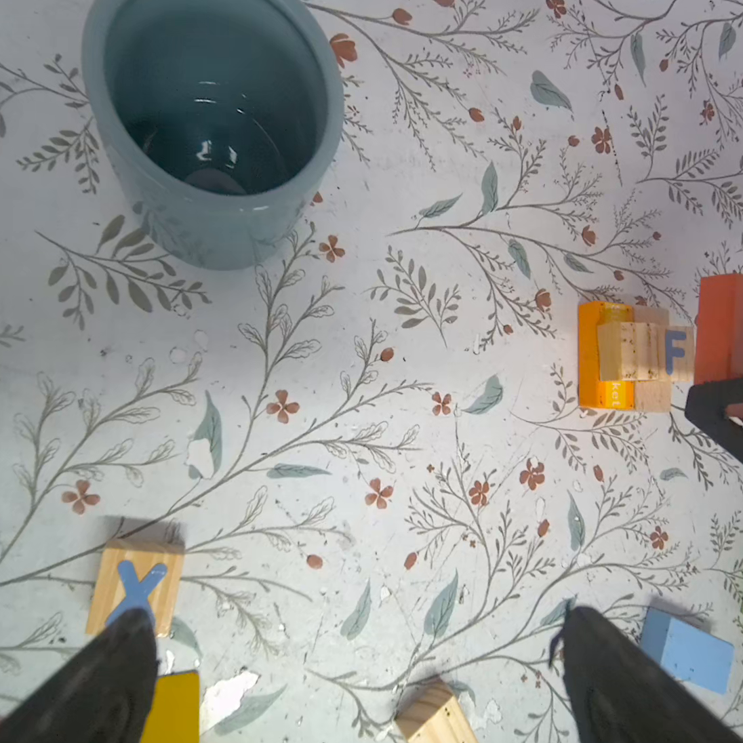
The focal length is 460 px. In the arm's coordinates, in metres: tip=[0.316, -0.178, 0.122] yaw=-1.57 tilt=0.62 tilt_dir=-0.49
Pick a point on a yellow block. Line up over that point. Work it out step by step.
Yellow block: pixel (165, 724)
Where the gripper would land: (273, 514)
Gap right in the picture ≈ -0.042 m
Gap up in the picture ≈ -0.071 m
Picture right, in the arm's axes = (cos(yaw), sin(yaw)) = (cos(-1.57), sin(-1.57)) = (0.001, -1.000)
Picture up, in the arm's axes = (-sin(yaw), cos(yaw)) = (1.000, 0.001)
Move = gap right · picture right + gap up · picture up = -0.042 · (0.001, -1.000) + (-0.071) · (1.000, 0.001) = (-0.071, 0.042) m
Target = tip + move = (0.316, -0.178) + (-0.071, 0.042) = (0.245, -0.136) m
Distance to move = √((-0.071)² + 0.042²) = 0.082 m
Lined up to begin with (within 0.02 m)? 0.082 ≥ 0.02, so no
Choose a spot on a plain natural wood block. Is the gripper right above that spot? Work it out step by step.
Plain natural wood block: pixel (432, 724)
Where the gripper would land: (273, 514)
Gap right in the picture ≈ 0.073 m
Gap up in the picture ≈ -0.094 m
Picture right, in the arm's axes = (cos(yaw), sin(yaw)) = (cos(-1.57), sin(-1.57)) = (0.001, -1.000)
Picture up, in the arm's axes = (-sin(yaw), cos(yaw)) = (1.000, 0.001)
Move = gap right · picture right + gap up · picture up = 0.073 · (0.001, -1.000) + (-0.094) · (1.000, 0.001) = (-0.094, -0.073) m
Target = tip + move = (0.316, -0.178) + (-0.094, -0.073) = (0.222, -0.251) m
Distance to move = √((-0.094)² + (-0.073)²) = 0.119 m
Lined up (within 0.02 m)? 0.119 ≥ 0.02, so no
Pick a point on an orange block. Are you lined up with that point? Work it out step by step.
Orange block: pixel (735, 297)
Where the gripper would land: (273, 514)
Gap right in the picture ≈ 0.190 m
Gap up in the picture ≈ 0.090 m
Picture right, in the arm's axes = (cos(yaw), sin(yaw)) = (cos(-1.57), sin(-1.57)) = (0.001, -1.000)
Picture up, in the arm's axes = (-sin(yaw), cos(yaw)) = (1.000, 0.001)
Move = gap right · picture right + gap up · picture up = 0.190 · (0.001, -1.000) + 0.090 · (1.000, 0.001) = (0.090, -0.190) m
Target = tip + move = (0.316, -0.178) + (0.090, -0.190) = (0.406, -0.368) m
Distance to move = √(0.090² + (-0.190)²) = 0.210 m
Lined up (within 0.02 m)? 0.210 ≥ 0.02, so no
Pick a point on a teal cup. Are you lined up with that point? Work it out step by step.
Teal cup: pixel (215, 91)
Where the gripper would land: (273, 514)
Gap right in the picture ≈ -0.030 m
Gap up in the picture ≈ 0.169 m
Picture right, in the arm's axes = (cos(yaw), sin(yaw)) = (cos(-1.57), sin(-1.57)) = (0.001, -1.000)
Picture up, in the arm's axes = (-sin(yaw), cos(yaw)) = (1.000, 0.001)
Move = gap right · picture right + gap up · picture up = -0.030 · (0.001, -1.000) + 0.169 · (1.000, 0.001) = (0.169, 0.030) m
Target = tip + move = (0.316, -0.178) + (0.169, 0.030) = (0.485, -0.148) m
Distance to move = √(0.169² + 0.030²) = 0.172 m
Lined up (within 0.02 m)? 0.172 ≥ 0.02, so no
